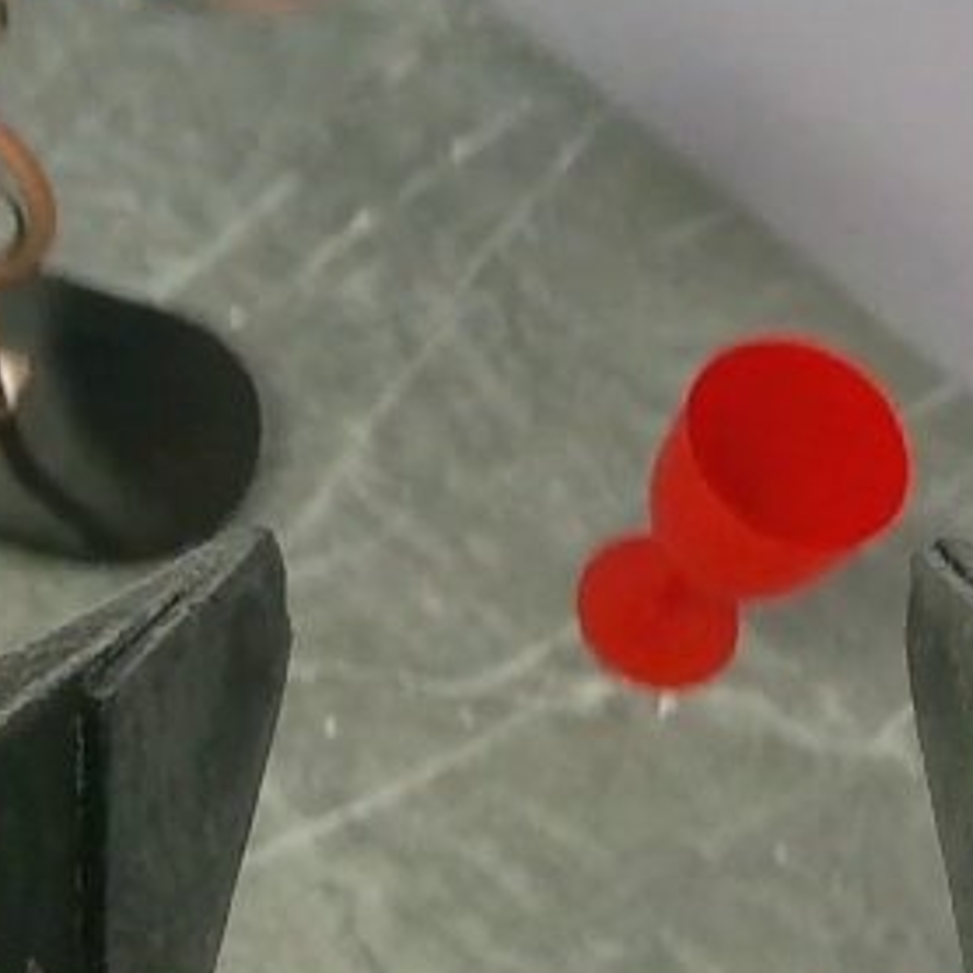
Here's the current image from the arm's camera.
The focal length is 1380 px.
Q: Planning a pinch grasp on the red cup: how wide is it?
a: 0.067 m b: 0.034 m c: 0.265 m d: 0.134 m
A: a
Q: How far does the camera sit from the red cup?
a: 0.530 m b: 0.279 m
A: a
